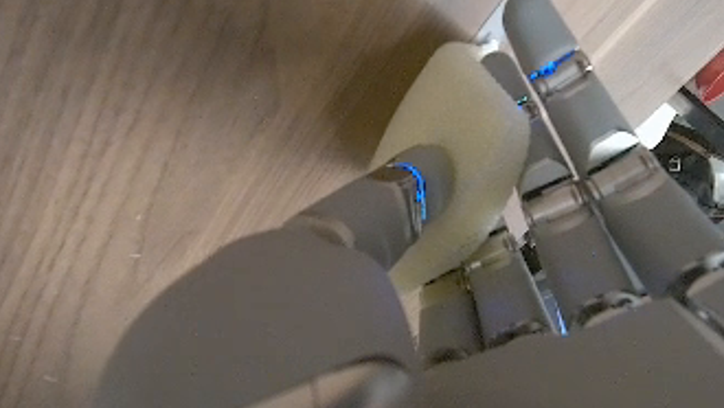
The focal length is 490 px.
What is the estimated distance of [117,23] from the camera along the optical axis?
0.12m

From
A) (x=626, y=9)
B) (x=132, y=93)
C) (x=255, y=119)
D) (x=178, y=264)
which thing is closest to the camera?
(x=132, y=93)

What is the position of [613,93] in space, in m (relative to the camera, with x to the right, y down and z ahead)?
(0.168, -0.068, 0.310)

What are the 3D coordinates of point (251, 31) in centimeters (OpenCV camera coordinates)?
(-3.1, -4.5, 14.4)

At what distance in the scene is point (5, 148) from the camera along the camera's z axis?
0.14 metres

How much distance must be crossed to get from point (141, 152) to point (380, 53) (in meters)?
0.08

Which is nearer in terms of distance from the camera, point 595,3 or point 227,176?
point 227,176

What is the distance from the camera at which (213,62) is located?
146mm

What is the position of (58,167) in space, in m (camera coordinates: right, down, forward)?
(-0.085, -0.009, 0.147)

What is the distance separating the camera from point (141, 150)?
6.19 inches

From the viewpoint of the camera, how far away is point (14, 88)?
0.410ft

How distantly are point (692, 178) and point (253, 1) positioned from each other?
1.39 meters

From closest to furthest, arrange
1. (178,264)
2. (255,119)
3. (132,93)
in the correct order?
(132,93)
(255,119)
(178,264)

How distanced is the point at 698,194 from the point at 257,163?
1364 mm

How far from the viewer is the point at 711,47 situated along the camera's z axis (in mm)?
341

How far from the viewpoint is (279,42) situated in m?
0.15

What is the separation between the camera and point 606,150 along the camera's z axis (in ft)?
0.38

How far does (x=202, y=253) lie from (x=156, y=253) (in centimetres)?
2.0

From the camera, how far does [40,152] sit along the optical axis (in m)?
0.14

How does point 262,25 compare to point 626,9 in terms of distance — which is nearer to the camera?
point 262,25

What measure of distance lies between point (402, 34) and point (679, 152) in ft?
4.31

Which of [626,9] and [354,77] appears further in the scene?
[626,9]

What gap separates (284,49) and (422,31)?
5.3 cm
